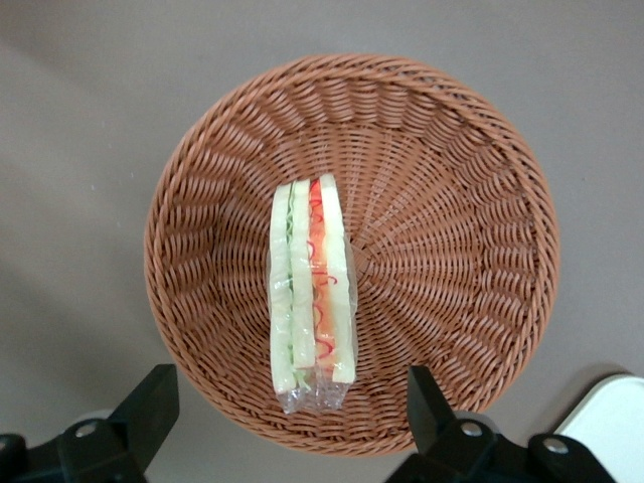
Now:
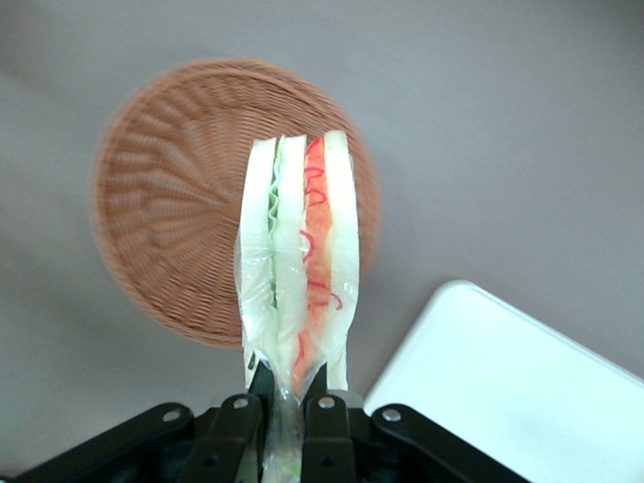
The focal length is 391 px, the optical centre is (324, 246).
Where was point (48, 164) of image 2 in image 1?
[79, 185]
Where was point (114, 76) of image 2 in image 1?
[179, 72]
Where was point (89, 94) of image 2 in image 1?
[142, 93]
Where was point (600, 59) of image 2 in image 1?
out of view
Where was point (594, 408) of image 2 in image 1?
out of view
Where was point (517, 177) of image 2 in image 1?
out of view
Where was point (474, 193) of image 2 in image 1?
out of view
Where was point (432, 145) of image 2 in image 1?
[610, 190]
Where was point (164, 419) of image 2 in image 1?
on the gripper
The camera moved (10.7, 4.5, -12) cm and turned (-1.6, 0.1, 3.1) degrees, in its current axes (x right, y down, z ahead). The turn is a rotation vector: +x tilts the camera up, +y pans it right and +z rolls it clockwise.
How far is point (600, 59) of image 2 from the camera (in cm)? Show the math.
In image 1: out of view, so can't triangulate
Depth by eye ≈ 40.7 cm
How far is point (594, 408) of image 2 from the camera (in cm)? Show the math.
In image 1: out of view, so can't triangulate
Depth by eye ≈ 48.2 cm
